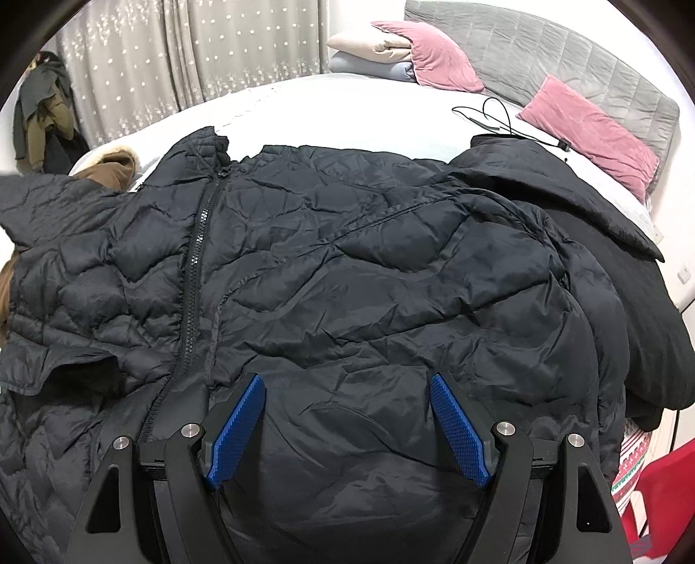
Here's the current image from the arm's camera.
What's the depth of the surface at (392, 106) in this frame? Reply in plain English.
0.608 meters from the camera.
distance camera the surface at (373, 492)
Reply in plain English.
Maybe 0.098 meters.
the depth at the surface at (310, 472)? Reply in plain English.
0.100 meters.
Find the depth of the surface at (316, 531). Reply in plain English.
0.089 meters or so.
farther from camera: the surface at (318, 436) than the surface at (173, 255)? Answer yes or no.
No.
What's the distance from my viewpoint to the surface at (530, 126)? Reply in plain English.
Approximately 0.716 meters.
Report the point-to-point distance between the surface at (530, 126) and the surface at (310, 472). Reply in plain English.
approx 1.258 meters
